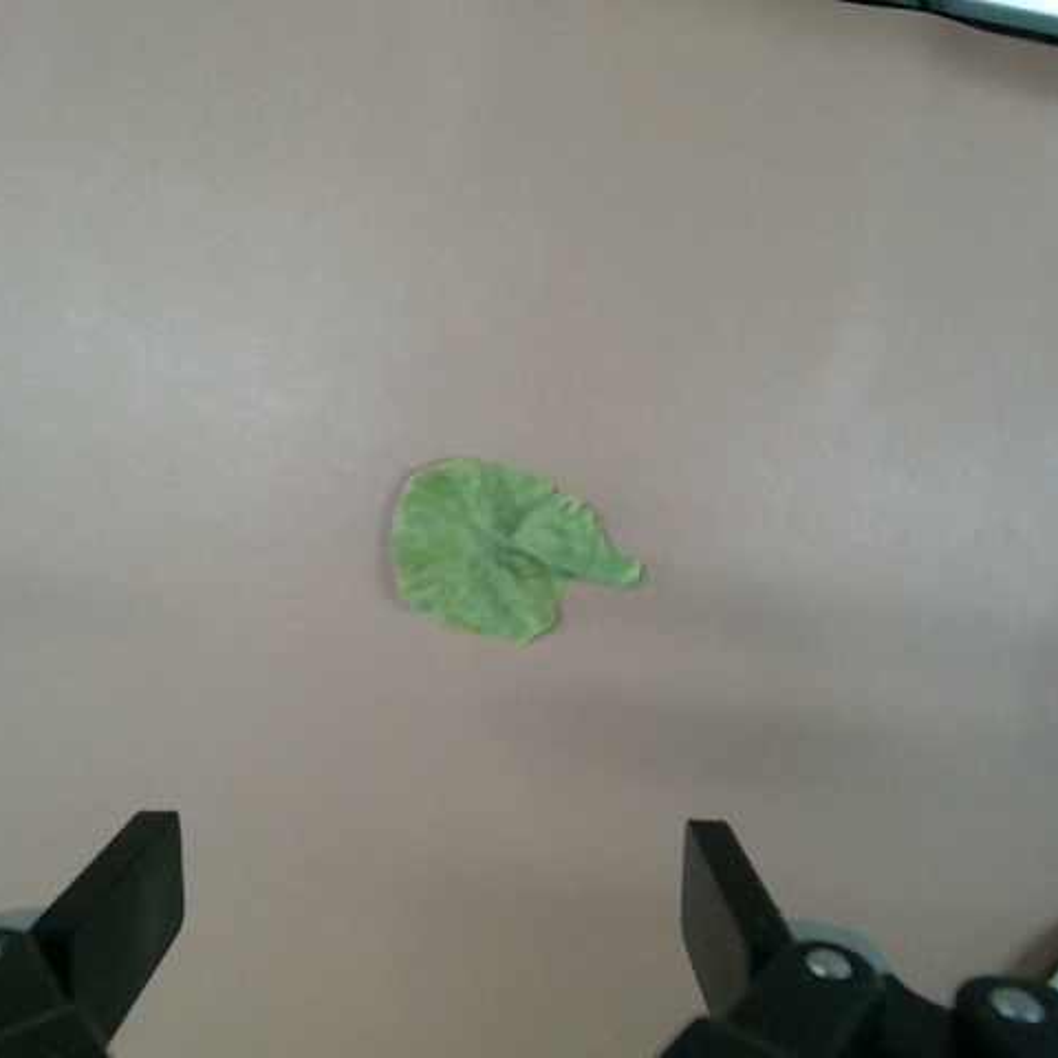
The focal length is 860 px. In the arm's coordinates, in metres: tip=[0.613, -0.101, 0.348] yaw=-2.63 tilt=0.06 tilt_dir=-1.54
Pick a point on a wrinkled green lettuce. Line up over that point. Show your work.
Wrinkled green lettuce: at (492, 541)
Going straight down, the gripper lands at: (456, 620)
Offset right in the picture ≈ 0.022 m
Offset up in the picture ≈ 0.047 m
Picture right, in the arm's axes = (cos(yaw), sin(yaw)) = (cos(-2.63), sin(-2.63)) = (-0.872, -0.490)
Picture up, in the arm's axes = (-sin(yaw), cos(yaw)) = (0.490, -0.872)
Move = offset right * picture right + offset up * picture up = 0.022 * (-0.872, -0.490) + 0.047 * (0.490, -0.872) = (0.004, -0.052) m
New position = tip + move = (0.613, -0.101) + (0.004, -0.052) = (0.617, -0.153) m
Distance to move = sqrt(0.004^2 + (-0.052)^2) = 0.052 m
Lined up to begin with (within 0.02 m)? 0.052 >= 0.02, so no
